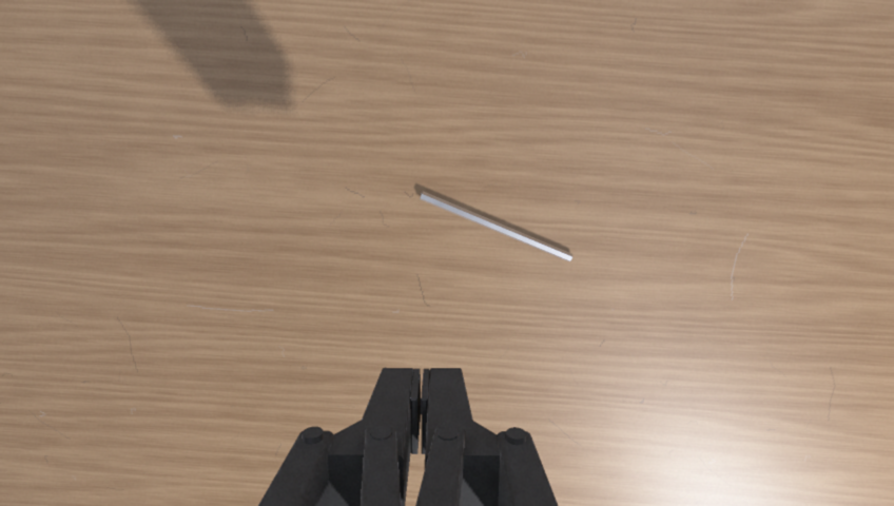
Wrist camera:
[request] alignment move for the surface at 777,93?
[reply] Right 13.0 centimeters and up 8.8 centimeters
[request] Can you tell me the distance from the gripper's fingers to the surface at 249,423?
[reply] About 12.5 centimeters
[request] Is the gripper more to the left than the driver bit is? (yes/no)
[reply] Yes
